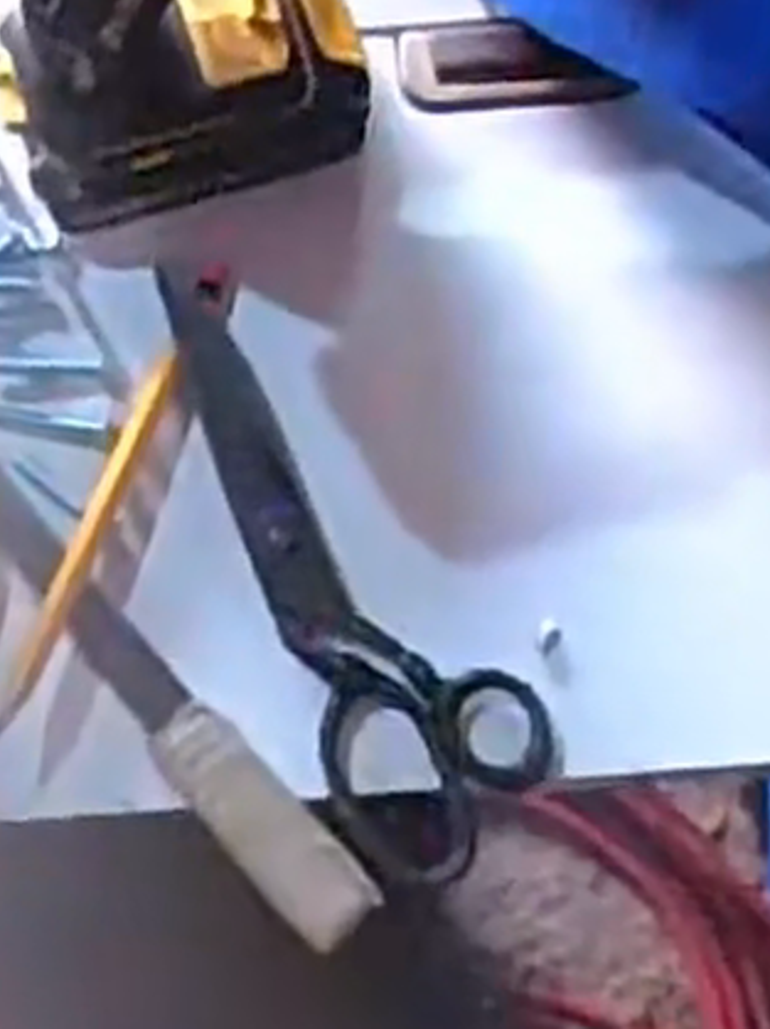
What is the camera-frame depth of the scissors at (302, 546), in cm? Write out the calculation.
Edge pixels: (156, 276), (548, 778)
Actual span across the view ~ 19.2 cm
Span in pixels = sqrt((548 - 156)**2 + (778 - 276)**2) = 637 px
Focal length ~ 1810 px
Distance from the camera = focal length * actual span / span in pixels = 1810 * 19.2 / 637 = 54.6 cm
